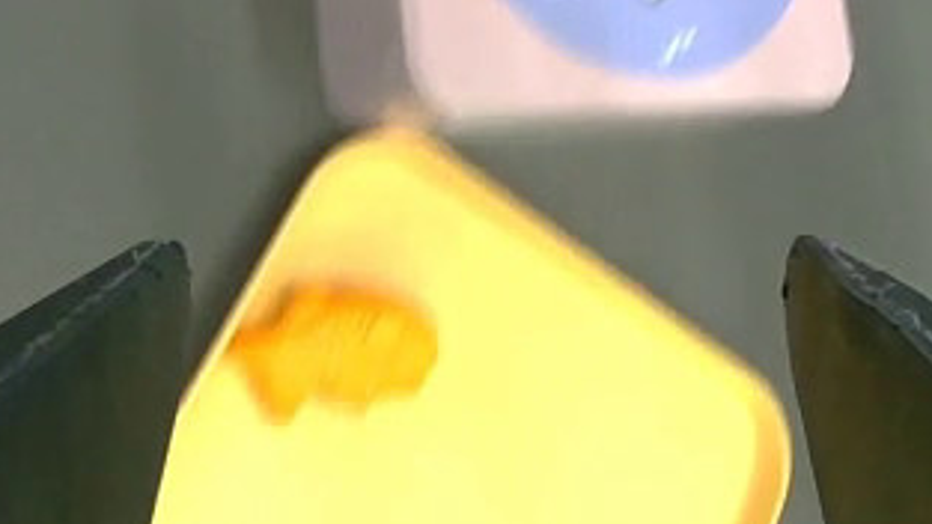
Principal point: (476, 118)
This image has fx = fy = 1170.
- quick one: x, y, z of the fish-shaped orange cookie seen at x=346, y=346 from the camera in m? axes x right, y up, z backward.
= -0.039, -0.069, -0.349
